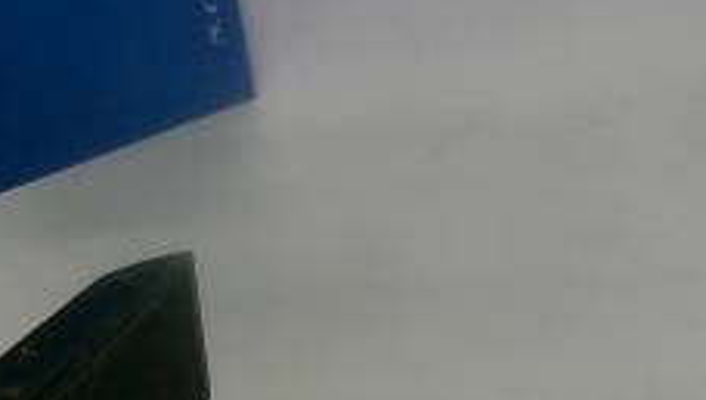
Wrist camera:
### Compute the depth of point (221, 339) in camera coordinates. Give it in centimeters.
27.6 centimeters

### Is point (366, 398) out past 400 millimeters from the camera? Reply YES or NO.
NO

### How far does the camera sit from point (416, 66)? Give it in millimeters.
234 millimeters

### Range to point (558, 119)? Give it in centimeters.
23.1 centimeters

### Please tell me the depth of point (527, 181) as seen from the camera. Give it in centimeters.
23.9 centimeters

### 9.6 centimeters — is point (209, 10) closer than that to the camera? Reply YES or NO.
NO

